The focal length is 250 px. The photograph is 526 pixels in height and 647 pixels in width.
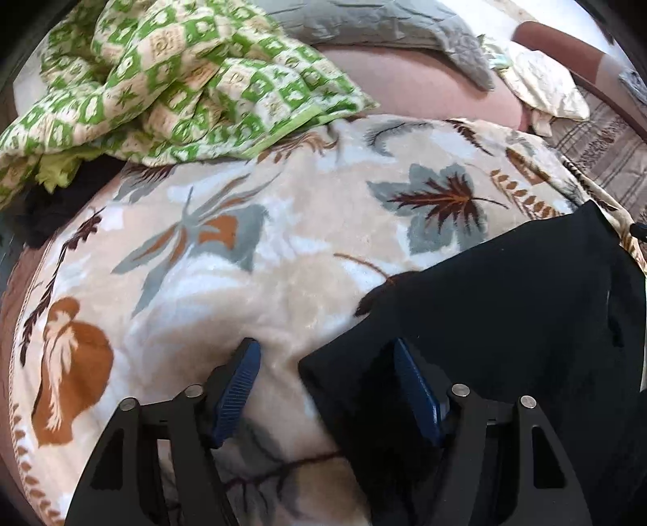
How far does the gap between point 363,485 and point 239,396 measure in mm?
70

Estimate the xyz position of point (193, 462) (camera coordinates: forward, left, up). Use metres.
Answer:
(0.043, 0.033, -0.046)

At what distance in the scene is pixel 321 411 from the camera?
4.06 inches

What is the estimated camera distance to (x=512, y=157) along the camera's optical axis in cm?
27.7

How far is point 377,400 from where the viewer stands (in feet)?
0.333

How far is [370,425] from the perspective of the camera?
9.7cm

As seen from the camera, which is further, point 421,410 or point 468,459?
point 421,410

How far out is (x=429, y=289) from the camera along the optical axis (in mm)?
128

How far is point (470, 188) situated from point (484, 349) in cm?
14.5

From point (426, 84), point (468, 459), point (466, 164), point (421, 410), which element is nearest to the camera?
point (468, 459)

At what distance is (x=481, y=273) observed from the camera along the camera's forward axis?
0.431ft

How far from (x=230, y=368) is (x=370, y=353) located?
0.202 feet

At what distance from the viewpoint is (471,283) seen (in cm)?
12.8

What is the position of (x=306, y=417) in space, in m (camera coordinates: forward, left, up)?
(0.103, 0.009, -0.065)

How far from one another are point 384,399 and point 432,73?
1.406ft

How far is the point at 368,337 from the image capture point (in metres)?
0.115

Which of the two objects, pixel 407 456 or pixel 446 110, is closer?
pixel 407 456
